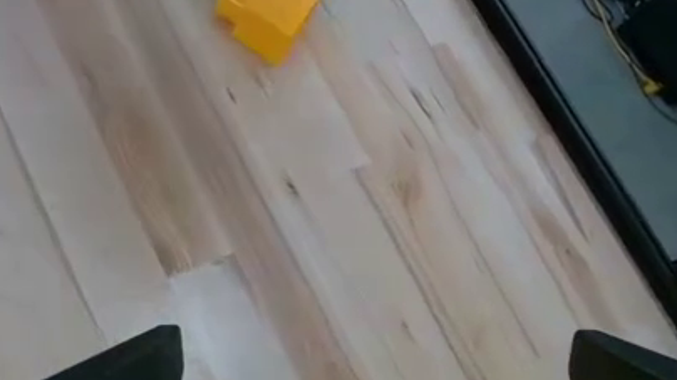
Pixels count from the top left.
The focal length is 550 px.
Tell me how the hand must move, in its own frame, to be at the yellow plastic brick.
(A) 5.3 centimetres right, 9.0 centimetres down and 32.2 centimetres forward
(B) 5.3 centimetres left, 9.0 centimetres up and 32.2 centimetres forward
(C) 5.3 centimetres left, 9.0 centimetres down and 32.2 centimetres forward
(D) 5.3 centimetres right, 9.0 centimetres up and 32.2 centimetres forward
-> B
